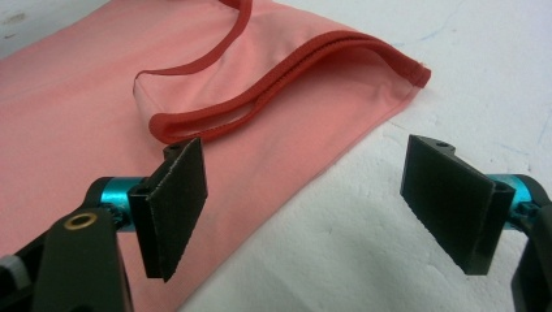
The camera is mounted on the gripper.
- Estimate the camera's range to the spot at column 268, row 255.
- ~0.114m
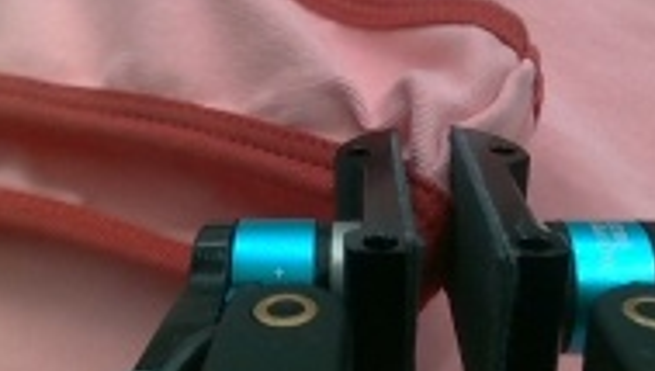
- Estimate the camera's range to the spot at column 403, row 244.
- ~0.079m
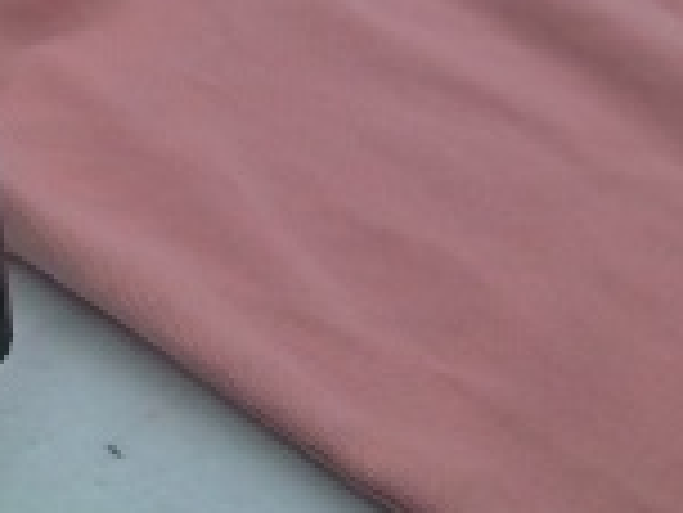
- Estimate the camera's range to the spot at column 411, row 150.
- ~0.192m
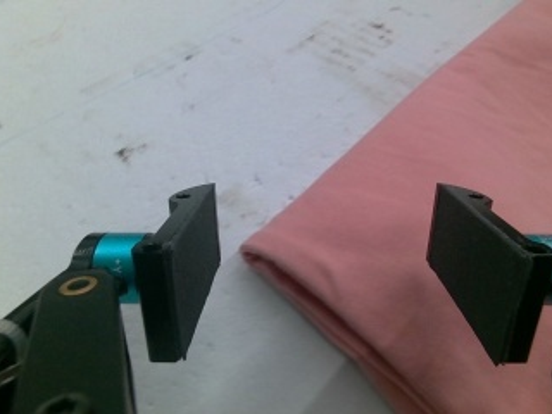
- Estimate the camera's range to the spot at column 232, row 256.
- ~0.137m
